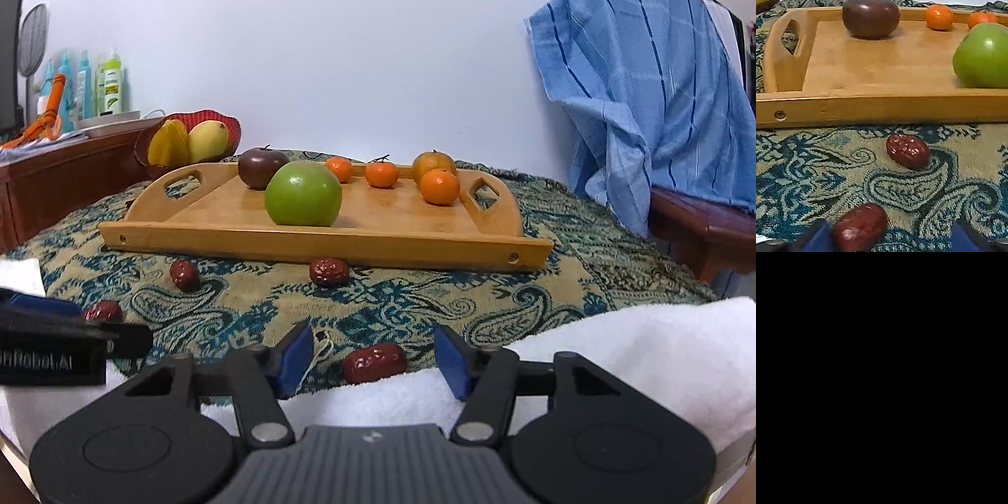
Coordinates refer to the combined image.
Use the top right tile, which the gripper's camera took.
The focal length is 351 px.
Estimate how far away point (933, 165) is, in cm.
22.8
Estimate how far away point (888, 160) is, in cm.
22.3
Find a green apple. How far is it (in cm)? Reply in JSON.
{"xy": [989, 57], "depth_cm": 24.8}
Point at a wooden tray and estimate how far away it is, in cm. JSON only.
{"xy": [941, 113], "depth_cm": 25.0}
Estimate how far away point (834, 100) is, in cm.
23.2
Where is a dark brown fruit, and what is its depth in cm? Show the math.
Pixel: (871, 16)
Edges: (841, 16), (899, 20)
Span in pixels = √((899 − 841)² + (20 − 16)²) = 58 px
True span ≈ 6.5 cm
Depth = focal length × true span ÷ span in pixels = 351 × 6.5 ÷ 58 = 39.3 cm
